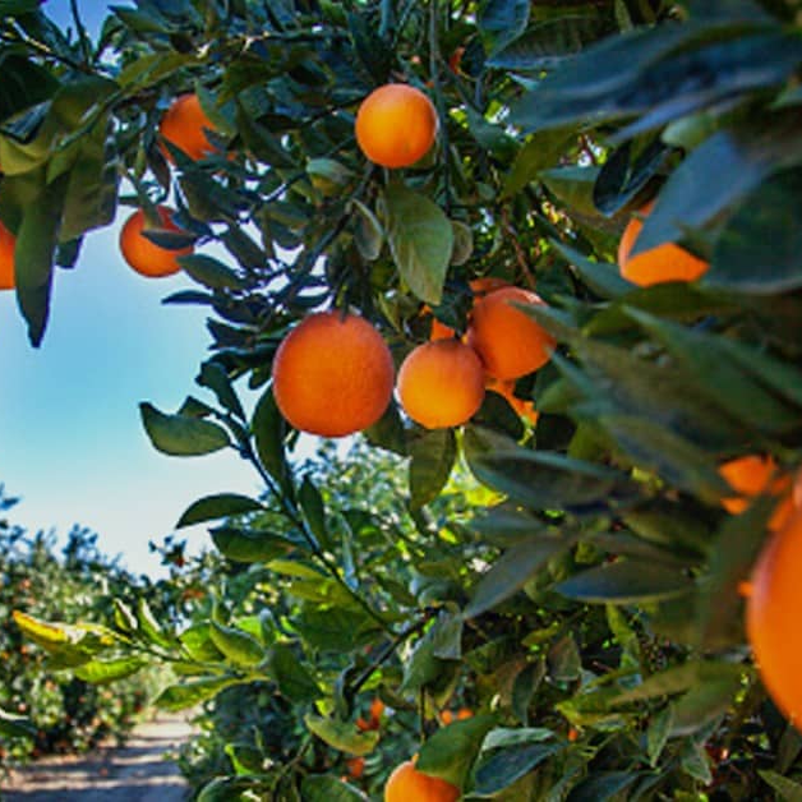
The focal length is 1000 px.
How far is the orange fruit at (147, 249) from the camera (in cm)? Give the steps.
Endpoints: (119, 247), (191, 247)
True size ≈ 9.2 cm
Size in pixels = 191 - 119 = 72 px
Depth = focal length × true size / size in pixels = 1000 × 9.2 / 72 = 127.8 cm
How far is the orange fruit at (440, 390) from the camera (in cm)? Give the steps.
Endpoints: (440, 339), (440, 430)
True size ≈ 9.2 cm
Size in pixels = 430 - 339 = 91 px
Depth = focal length × true size / size in pixels = 1000 × 9.2 / 91 = 101.1 cm
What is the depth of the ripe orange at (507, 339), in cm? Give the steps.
Endpoints: (511, 286), (511, 381)
True size ≈ 9.8 cm
Size in pixels = 381 - 286 = 95 px
Depth = focal length × true size / size in pixels = 1000 × 9.8 / 95 = 103.2 cm
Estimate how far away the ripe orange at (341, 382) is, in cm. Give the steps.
Endpoints: (333, 311), (333, 438)
True size ≈ 12.6 cm
Size in pixels = 438 - 311 = 127 px
Depth = focal length × true size / size in pixels = 1000 × 12.6 / 127 = 99.2 cm
